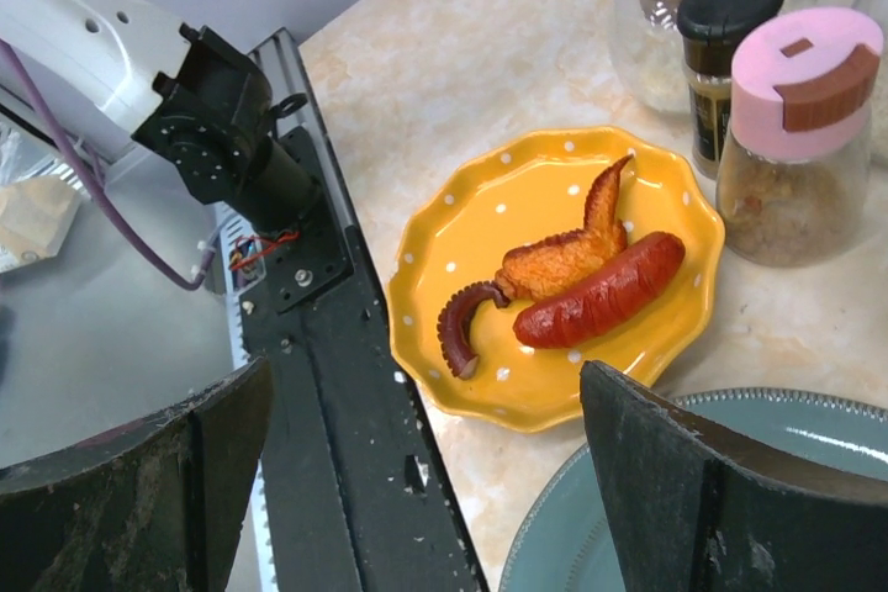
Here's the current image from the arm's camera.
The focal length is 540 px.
1. what's the x/y/z offset of the pink lid from the fingertips in inches? camera axes: x right, y down, z forward
(5.4, -4.3, 1.7)
2. how far is the tentacle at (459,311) from the camera along each axis (x right, y down, z forward)? give three numbers in inches.
(0.5, 0.3, 12.4)
3. Along the camera's axes (x right, y down, z forward), how many inches is the sausage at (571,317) from the gripper's fingertips in x, in y, and in z? Make each value positive if it lies on that axis's positive side of the fingertips.
(2.8, -0.5, 4.7)
